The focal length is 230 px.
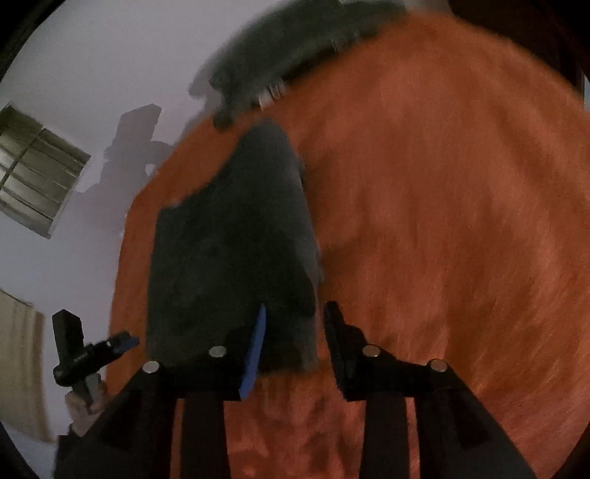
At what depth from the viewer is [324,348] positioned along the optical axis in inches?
6.66

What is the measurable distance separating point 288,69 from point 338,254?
1.318 feet

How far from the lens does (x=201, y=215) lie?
0.275m

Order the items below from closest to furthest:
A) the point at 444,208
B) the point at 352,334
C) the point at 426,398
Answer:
the point at 426,398 < the point at 352,334 < the point at 444,208

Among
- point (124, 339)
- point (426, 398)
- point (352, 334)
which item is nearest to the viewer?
point (426, 398)

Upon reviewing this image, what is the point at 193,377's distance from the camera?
0.206 ft

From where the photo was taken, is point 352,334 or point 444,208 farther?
point 444,208

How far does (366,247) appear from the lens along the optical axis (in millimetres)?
171

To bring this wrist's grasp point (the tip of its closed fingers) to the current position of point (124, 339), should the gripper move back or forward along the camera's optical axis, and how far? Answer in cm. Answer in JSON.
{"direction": "forward", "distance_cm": 13.7}

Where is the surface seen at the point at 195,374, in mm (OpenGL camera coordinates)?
(-34, -45, -64)

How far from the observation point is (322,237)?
0.659 ft

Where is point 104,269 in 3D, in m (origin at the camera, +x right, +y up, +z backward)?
(-0.828, -0.103, -0.731)

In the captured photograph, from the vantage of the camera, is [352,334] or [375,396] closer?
[375,396]

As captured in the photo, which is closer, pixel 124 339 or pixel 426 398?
pixel 426 398

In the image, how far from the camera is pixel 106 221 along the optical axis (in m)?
0.783

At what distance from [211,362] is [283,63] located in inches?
19.08

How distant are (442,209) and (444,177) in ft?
0.095

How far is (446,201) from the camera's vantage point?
0.141 meters

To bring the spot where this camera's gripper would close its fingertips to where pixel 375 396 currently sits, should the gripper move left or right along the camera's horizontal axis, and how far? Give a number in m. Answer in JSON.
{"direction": "right", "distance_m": 0.024}

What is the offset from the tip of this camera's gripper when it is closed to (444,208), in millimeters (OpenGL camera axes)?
(112, 64, -12)

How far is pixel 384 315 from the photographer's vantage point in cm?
14.5

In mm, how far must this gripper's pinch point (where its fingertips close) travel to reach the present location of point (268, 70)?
451

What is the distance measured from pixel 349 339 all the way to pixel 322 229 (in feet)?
0.424

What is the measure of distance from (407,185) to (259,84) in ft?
1.264

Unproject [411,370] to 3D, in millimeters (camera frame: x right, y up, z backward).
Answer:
(41, -43, -62)

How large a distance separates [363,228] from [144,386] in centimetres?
17.5

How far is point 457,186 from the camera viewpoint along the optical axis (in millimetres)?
137
